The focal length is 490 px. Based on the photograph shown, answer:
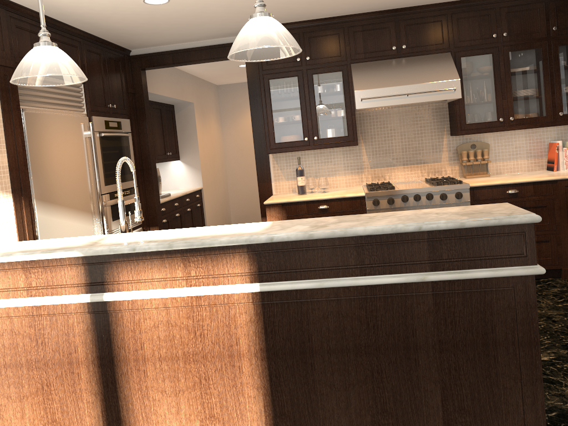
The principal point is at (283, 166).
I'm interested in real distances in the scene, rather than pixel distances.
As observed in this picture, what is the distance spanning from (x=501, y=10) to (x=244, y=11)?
7.80 ft

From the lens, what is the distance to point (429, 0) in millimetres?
4447

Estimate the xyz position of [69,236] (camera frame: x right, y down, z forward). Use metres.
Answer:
(-1.68, 0.55, 3.83)

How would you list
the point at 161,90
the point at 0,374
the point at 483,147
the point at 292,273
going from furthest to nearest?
1. the point at 161,90
2. the point at 483,147
3. the point at 0,374
4. the point at 292,273

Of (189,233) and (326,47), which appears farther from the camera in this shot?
(326,47)

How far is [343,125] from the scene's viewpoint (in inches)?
188

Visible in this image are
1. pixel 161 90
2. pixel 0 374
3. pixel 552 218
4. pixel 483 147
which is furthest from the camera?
pixel 161 90

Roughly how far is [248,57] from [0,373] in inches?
66.5

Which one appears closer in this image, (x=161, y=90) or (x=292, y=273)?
(x=292, y=273)

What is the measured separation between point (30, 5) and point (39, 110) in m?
0.75

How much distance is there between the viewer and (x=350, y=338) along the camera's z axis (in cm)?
183

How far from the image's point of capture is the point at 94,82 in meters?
4.48

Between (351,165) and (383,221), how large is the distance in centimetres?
322

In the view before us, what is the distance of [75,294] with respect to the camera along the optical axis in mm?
1948

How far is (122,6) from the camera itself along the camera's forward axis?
3.76 metres

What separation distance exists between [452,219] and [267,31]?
101 cm

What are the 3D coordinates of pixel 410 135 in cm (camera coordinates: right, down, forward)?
(128, -32, 498)

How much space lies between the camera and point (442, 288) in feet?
5.82

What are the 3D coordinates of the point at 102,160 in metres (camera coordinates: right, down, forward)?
(-1.65, -0.06, 4.47)

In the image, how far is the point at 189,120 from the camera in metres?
7.29

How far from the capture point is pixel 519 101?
4562 millimetres

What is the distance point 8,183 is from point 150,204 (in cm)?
220

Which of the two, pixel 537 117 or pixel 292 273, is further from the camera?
pixel 537 117
